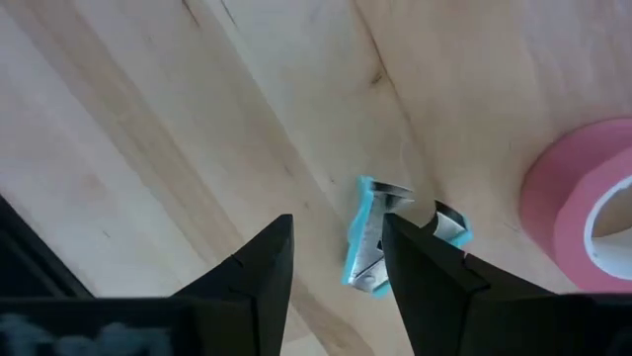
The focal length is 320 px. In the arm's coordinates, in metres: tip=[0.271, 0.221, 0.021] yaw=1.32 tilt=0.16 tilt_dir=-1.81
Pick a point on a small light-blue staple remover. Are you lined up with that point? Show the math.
Small light-blue staple remover: pixel (367, 242)
Spot straight below the gripper: (350, 198)
Offset right in the picture ≈ 0.008 m
Offset up in the picture ≈ -0.019 m
Picture right, in the arm's axes = (cos(yaw), sin(yaw)) = (cos(1.32), sin(1.32)) = (0.248, 0.969)
Picture up, in the arm's axes = (-sin(yaw), cos(yaw)) = (-0.969, 0.248)
Move = offset right * picture right + offset up * picture up = 0.008 * (0.248, 0.969) + (-0.019) * (-0.969, 0.248) = (0.020, 0.003) m
New position = tip + move = (0.271, 0.221) + (0.020, 0.003) = (0.291, 0.224) m
Length of the move = sqrt(0.020^2 + 0.003^2) = 0.02022 m
Lined up (within 0.02 m)? 0.02022 >= 0.02, so no
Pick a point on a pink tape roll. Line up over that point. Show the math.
Pink tape roll: pixel (583, 227)
Spot straight below the gripper: (350, 198)
Offset right in the picture ≈ 0.076 m
Offset up in the picture ≈ 0.004 m
Picture right, in the arm's axes = (cos(yaw), sin(yaw)) = (cos(1.32), sin(1.32)) = (0.248, 0.969)
Picture up, in the arm's axes = (-sin(yaw), cos(yaw)) = (-0.969, 0.248)
Move = offset right * picture right + offset up * picture up = 0.076 * (0.248, 0.969) + 0.004 * (-0.969, 0.248) = (0.015, 0.075) m
New position = tip + move = (0.271, 0.221) + (0.015, 0.075) = (0.286, 0.296) m
Length of the move = sqrt(0.015^2 + 0.075^2) = 0.076 m
Lined up already (within 0.02 m)? 0.076 >= 0.02, so no
